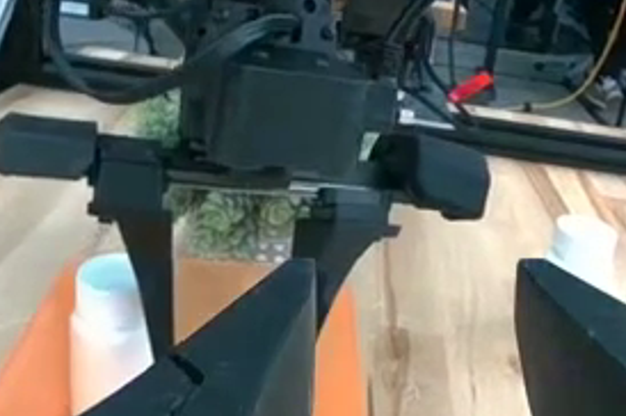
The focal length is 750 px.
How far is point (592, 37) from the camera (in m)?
4.088
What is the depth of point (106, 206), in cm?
25.8
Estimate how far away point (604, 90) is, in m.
4.226
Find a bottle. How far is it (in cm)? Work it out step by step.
Location: (586, 241)
Edge pixels: (553, 243), (612, 258)
Apparent size = √((612 - 553)² + (258 - 243)²) = 61 px
Physical size ≈ 3.6 cm
Distance = focal length × physical size / apparent size = 750 × 3.6 / 61 = 44.3 cm
